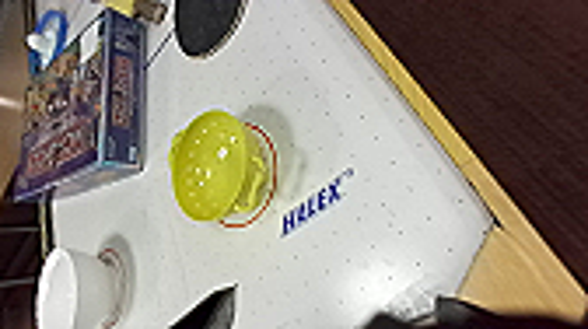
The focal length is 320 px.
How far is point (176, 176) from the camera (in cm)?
36.7
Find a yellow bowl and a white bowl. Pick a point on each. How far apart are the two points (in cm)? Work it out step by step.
Yellow bowl: pixel (218, 169), depth ≈ 37.3 cm
White bowl: pixel (75, 295), depth ≈ 43.8 cm
Difference in the image plane ≈ 27.9 cm
Depth difference = 43.8 - 37.3 = 6.5 cm
Straight-line distance = √(difference in the image plane² + depth difference²) = √(27.9² + 6.5²) = 28.6 cm
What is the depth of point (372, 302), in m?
0.254
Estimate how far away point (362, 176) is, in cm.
27.6
